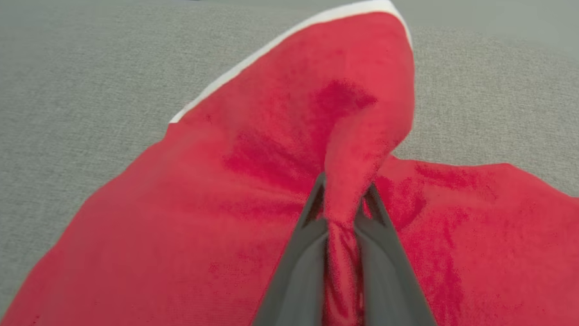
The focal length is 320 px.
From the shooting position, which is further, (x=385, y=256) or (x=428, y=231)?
(x=428, y=231)

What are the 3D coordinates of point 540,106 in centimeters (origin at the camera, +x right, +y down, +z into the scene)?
(21.1, -4.7, 23.8)

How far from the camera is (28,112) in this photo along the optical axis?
0.255 m

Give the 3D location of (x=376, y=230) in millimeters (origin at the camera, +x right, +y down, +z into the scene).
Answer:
(21, 16, 75)

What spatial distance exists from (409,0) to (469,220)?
0.510 metres

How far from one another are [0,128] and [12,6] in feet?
0.604

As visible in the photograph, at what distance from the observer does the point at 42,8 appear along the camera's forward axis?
1.119 ft

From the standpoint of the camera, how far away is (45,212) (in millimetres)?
213

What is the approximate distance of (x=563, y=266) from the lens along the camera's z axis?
5.64 inches

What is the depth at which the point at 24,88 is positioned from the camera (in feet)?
0.882

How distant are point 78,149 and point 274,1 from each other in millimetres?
488

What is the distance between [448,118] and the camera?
231 millimetres

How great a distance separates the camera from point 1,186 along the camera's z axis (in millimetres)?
224

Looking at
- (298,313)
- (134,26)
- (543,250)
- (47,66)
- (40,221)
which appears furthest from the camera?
(134,26)

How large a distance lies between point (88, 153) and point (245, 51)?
0.143 metres

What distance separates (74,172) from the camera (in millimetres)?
225

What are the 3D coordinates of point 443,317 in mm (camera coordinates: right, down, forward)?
(69, 70, 136)

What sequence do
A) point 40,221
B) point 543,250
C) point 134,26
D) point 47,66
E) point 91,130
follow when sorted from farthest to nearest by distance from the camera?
point 134,26
point 47,66
point 91,130
point 40,221
point 543,250

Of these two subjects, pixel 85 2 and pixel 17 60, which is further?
pixel 85 2

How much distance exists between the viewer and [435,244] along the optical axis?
0.152 metres

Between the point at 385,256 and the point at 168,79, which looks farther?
the point at 168,79

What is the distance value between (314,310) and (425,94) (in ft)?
0.737

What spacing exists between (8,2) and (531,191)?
50.5 cm
